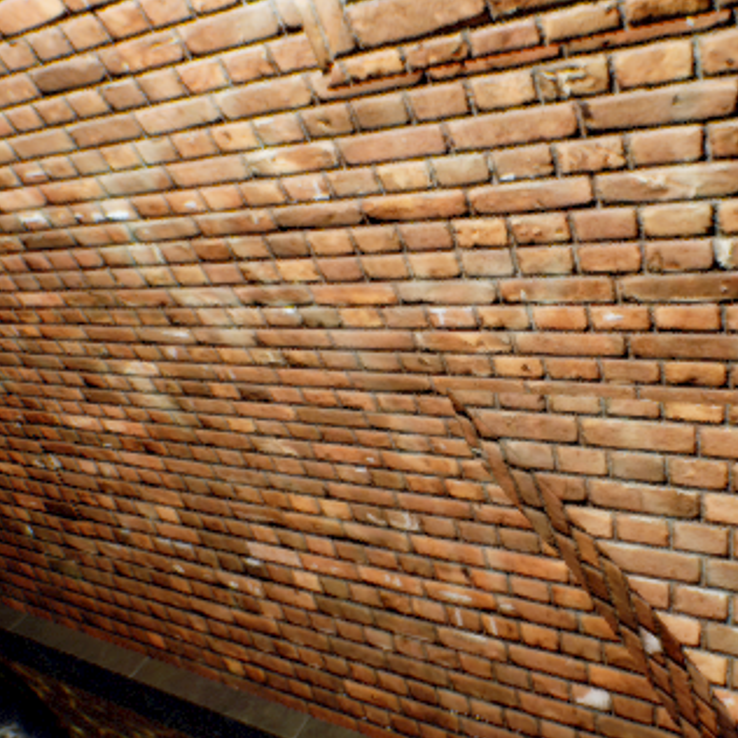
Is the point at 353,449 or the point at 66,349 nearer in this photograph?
the point at 353,449

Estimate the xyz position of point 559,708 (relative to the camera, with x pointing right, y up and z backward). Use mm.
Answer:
(683, -1225, -2505)

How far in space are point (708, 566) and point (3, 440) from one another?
12.0 feet

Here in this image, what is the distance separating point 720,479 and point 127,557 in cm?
321

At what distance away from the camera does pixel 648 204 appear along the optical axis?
1471mm

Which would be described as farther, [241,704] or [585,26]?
[241,704]

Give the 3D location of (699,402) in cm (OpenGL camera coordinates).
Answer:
(78, -8, -166)

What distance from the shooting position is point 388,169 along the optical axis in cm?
181

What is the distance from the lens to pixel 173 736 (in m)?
7.41

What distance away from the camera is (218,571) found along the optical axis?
3.55m

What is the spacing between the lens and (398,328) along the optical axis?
6.93 ft

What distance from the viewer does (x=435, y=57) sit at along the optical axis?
1.54 meters

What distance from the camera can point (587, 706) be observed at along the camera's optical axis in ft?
7.91

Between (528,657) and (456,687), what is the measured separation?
0.46 m

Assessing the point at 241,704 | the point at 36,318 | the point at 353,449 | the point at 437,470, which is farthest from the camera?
the point at 241,704

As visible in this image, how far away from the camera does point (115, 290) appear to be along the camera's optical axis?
282 cm

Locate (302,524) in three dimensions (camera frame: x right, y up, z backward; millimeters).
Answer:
(-238, -619, -2973)

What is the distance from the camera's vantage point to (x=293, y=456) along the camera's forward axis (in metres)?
2.79

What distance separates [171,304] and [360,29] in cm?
134

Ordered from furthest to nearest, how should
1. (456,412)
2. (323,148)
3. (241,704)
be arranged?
1. (241,704)
2. (456,412)
3. (323,148)

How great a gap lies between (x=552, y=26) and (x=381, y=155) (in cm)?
53

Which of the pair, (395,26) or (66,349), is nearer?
(395,26)

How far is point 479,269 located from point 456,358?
0.31m
